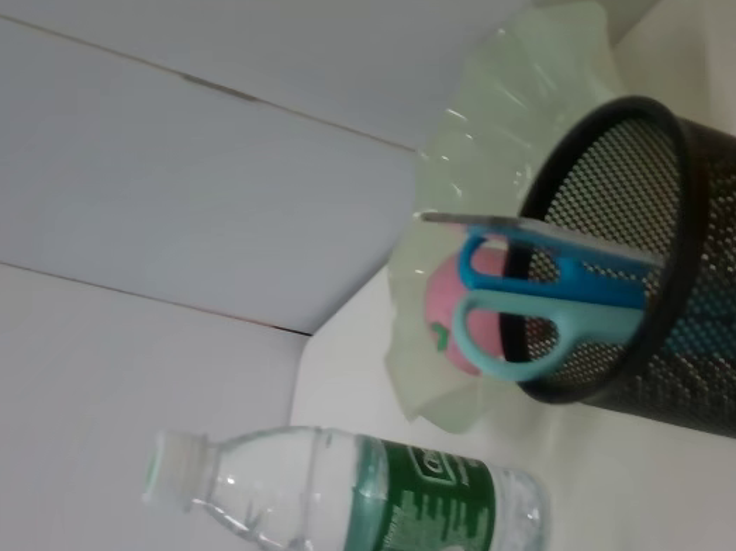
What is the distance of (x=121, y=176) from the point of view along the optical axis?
64.3cm

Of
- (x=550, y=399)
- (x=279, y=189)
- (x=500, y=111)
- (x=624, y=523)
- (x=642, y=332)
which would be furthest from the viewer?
(x=279, y=189)

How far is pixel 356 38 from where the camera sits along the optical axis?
0.471 metres

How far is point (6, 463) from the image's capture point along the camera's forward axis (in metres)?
0.769

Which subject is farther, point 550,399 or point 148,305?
point 148,305

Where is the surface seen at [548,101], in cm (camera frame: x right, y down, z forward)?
(9.4, -9.1, 44.7)

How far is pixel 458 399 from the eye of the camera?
0.409 m

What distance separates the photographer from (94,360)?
0.827 metres

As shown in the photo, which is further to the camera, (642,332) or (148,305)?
(148,305)

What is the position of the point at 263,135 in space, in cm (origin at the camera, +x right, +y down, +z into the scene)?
(-6.9, -9.3, 57.1)

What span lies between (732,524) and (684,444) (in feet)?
0.127

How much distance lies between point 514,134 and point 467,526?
0.219 metres

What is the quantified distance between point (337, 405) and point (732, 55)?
472 millimetres

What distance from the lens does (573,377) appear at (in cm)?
22.2

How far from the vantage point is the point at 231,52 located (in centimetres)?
49.5

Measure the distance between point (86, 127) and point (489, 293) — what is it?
0.425 meters

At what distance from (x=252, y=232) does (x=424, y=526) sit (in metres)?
0.389

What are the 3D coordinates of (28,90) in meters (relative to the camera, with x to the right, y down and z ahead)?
(-0.216, -0.118, 0.554)

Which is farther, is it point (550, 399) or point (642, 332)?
point (550, 399)

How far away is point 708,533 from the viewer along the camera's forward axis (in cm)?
29.6

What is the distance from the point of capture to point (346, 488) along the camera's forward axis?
0.361m

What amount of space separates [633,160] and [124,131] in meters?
0.426

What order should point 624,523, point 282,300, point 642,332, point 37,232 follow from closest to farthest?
point 642,332
point 624,523
point 37,232
point 282,300
